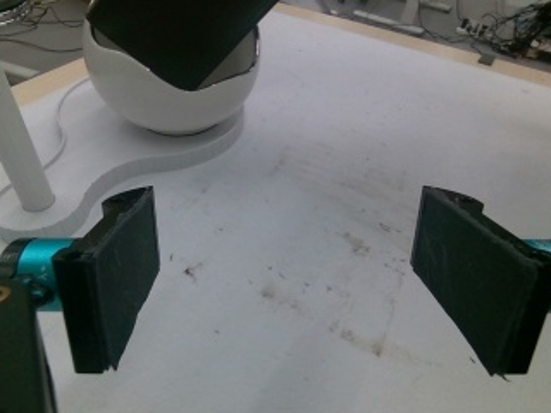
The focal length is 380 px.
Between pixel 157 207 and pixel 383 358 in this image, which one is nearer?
pixel 383 358

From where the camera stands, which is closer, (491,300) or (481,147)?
(491,300)

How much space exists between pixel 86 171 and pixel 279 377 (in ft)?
0.643

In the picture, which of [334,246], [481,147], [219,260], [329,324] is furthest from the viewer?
[481,147]

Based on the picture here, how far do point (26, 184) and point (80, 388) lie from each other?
0.127 m

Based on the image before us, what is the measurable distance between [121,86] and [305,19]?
16.84 inches

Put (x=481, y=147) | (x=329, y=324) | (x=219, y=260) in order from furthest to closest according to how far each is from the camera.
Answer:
(x=481, y=147)
(x=219, y=260)
(x=329, y=324)

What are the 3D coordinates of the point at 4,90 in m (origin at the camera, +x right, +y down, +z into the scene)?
(-0.142, -0.061, 0.186)

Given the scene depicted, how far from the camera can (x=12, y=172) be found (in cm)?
21.5

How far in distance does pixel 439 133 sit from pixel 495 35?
2.646 metres

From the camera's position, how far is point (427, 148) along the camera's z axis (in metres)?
0.365

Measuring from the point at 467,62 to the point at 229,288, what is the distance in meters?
0.530

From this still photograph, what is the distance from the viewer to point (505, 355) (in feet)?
0.252

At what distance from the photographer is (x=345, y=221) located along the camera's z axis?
281 millimetres

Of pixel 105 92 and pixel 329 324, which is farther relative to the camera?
pixel 105 92

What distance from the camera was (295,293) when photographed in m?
0.230

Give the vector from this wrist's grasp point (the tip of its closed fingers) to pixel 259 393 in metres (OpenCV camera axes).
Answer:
(-0.011, 0.086, 0.072)

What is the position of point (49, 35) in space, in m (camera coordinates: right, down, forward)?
(-1.190, -0.901, 1.881)

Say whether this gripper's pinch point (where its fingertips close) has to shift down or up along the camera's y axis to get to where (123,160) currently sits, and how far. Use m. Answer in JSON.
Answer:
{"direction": "up", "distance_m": 0.042}

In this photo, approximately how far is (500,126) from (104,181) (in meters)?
0.400

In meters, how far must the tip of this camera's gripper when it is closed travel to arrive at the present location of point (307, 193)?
0.186

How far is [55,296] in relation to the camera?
0.071 m

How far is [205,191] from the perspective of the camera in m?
0.285

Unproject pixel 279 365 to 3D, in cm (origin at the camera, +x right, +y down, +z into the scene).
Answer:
(0.2, 8.4, 19.7)

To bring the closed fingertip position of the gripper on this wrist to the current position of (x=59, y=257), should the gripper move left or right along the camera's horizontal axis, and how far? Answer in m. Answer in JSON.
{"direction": "left", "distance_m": 0.043}

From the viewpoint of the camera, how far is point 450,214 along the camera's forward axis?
3.74 inches

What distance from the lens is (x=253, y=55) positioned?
0.293 metres
